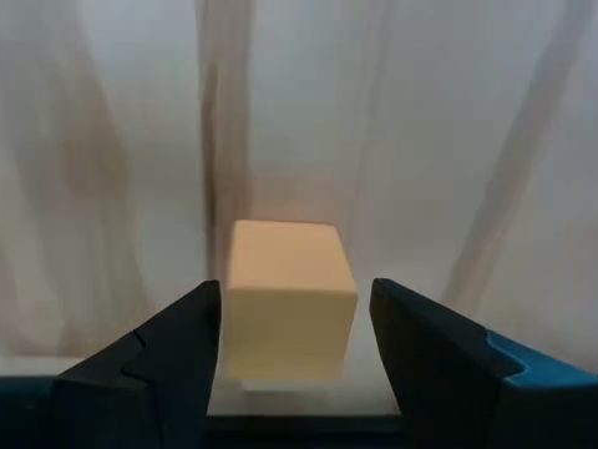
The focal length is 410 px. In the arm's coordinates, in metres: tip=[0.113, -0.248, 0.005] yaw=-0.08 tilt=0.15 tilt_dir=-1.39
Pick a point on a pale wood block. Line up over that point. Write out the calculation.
Pale wood block: pixel (292, 287)
Going straight down, the gripper lands at: (295, 299)
Error right in the picture ≈ -0.003 m
Error up in the picture ≈ 0.012 m
Picture right, in the arm's axes = (cos(yaw), sin(yaw)) = (cos(-0.08), sin(-0.08)) = (0.997, -0.080)
Picture up, in the arm's axes = (-sin(yaw), cos(yaw)) = (0.080, 0.997)
Move = error right × picture right + error up × picture up = -0.003 × (0.997, -0.080) + 0.012 × (0.080, 0.997) = (-0.002, 0.012) m
Target = tip + move = (0.113, -0.248) + (-0.002, 0.012) = (0.111, -0.236) m
Distance to move = √((-0.002)² + 0.012²) = 0.012 m
Lined up already (within 0.02 m)? 0.012 < 0.02, so yes
